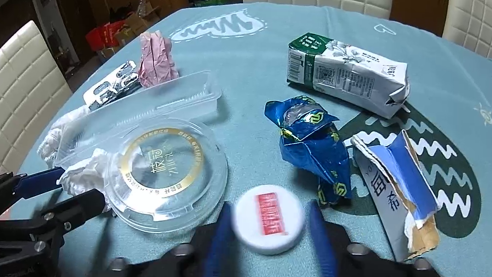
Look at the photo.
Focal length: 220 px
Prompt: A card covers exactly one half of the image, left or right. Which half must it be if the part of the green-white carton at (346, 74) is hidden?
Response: right

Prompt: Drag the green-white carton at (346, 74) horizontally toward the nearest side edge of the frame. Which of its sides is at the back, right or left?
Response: left

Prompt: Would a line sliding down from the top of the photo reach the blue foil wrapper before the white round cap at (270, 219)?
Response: yes

